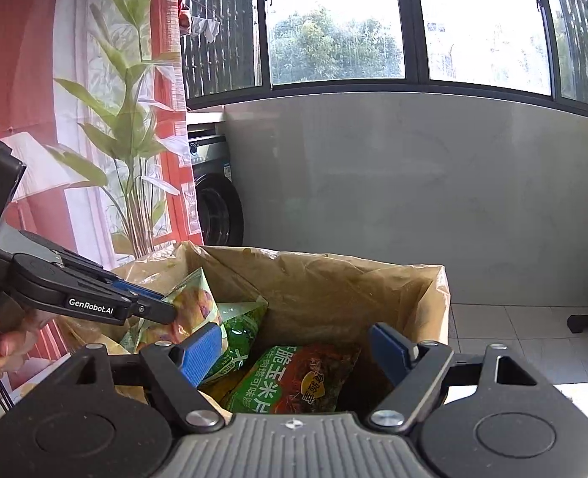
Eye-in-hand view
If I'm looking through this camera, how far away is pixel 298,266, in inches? 12.2 in
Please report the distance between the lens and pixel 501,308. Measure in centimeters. 128.6 cm
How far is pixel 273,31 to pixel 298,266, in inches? 58.7 in
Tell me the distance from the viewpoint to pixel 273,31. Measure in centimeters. 134.1 cm
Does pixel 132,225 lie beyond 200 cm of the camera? no
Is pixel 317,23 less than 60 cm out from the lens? no
